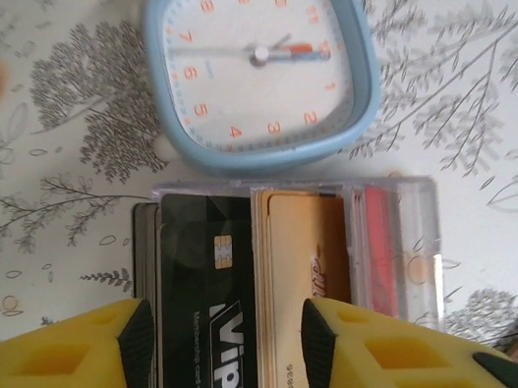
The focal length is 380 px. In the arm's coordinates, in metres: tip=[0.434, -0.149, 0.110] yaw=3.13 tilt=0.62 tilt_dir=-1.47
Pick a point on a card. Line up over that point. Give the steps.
Card: at (208, 305)
Going straight down, the gripper lands at: (234, 297)
Offset right in the picture ≈ -0.008 m
Offset up in the picture ≈ -0.001 m
Picture right, in the arm's axes = (cos(yaw), sin(yaw)) = (cos(3.13), sin(3.13)) = (-1.000, 0.012)
Picture up, in the arm's axes = (-sin(yaw), cos(yaw)) = (-0.012, -1.000)
Move = offset right × picture right + offset up × picture up = -0.008 × (-1.000, 0.012) + (-0.001) × (-0.012, -1.000) = (0.008, 0.001) m
Goal = tip + move = (0.434, -0.149) + (0.008, 0.001) = (0.442, -0.148) m
Length of the move = √(0.008² + 0.001²) = 0.008 m
Already lined up (within 0.02 m)? 0.008 < 0.02, so yes
